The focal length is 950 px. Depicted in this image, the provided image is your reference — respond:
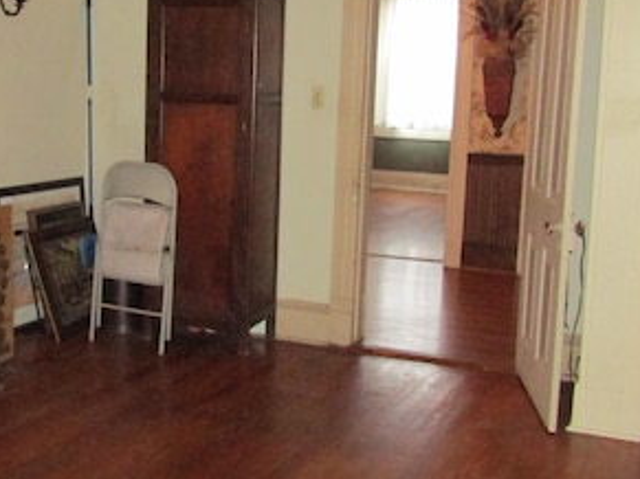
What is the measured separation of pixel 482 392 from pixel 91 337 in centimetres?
218

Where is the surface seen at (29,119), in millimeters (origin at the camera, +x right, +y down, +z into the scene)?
(-1660, -686, 5328)

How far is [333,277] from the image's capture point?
5.49 m

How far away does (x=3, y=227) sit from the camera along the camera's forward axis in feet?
15.6

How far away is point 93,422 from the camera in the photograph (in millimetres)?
4080

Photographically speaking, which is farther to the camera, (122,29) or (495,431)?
(122,29)

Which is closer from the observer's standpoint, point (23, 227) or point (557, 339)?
point (557, 339)

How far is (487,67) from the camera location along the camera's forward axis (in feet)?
27.3

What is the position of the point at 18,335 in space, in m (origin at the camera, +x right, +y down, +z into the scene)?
(-1.70, 0.54, 5.27)

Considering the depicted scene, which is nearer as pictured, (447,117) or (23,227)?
(23,227)

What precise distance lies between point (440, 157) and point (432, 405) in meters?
8.14

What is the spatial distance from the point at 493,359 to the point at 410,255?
3.08 metres

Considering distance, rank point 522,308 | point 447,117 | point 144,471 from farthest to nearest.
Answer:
point 447,117 > point 522,308 > point 144,471

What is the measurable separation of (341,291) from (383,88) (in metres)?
7.44

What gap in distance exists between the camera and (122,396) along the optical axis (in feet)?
14.5

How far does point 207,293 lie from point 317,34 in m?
1.58

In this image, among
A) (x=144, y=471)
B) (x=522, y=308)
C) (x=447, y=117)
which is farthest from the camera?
(x=447, y=117)

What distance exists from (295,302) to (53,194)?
1571 mm

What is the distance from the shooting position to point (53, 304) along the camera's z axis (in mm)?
5240

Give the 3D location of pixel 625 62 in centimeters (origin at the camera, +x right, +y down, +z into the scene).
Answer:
(126, -74, 409)

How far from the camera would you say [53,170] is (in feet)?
18.3

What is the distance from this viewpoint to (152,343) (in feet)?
17.5

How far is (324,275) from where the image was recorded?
5.52 metres
